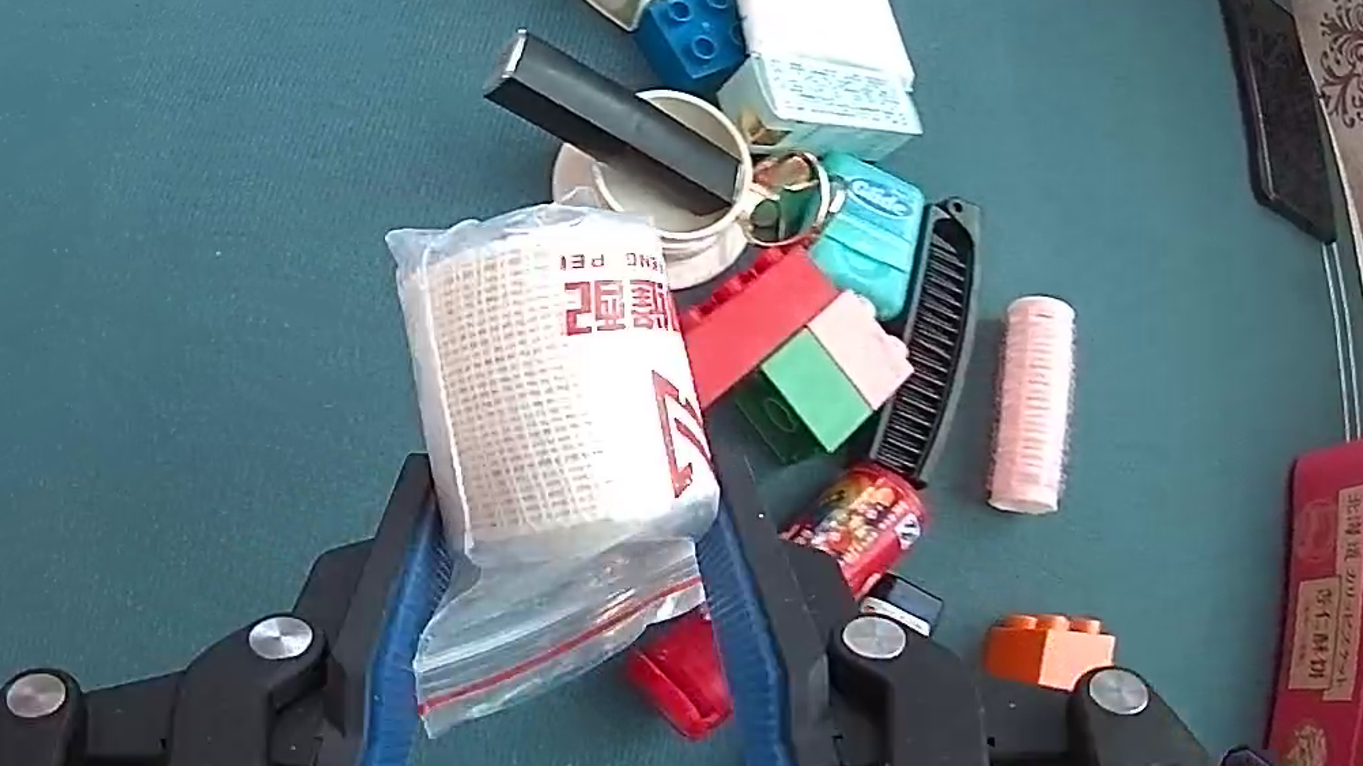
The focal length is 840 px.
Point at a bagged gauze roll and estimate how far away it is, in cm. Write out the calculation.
Location: (554, 385)
Opposite edges: (523, 211), (589, 556)
Size in pixels = √((589 - 523)² + (556 - 211)²) = 351 px
Real size ≈ 4.4 cm
Depth = focal length · real size / size in pixels = 840 · 4.4 / 351 = 10.5 cm
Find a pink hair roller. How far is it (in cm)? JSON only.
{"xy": [1038, 323], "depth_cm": 24.4}
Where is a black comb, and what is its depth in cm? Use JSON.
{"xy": [939, 310], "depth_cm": 25.0}
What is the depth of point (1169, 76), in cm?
32.7
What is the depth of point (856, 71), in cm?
26.0
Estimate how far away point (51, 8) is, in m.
0.259
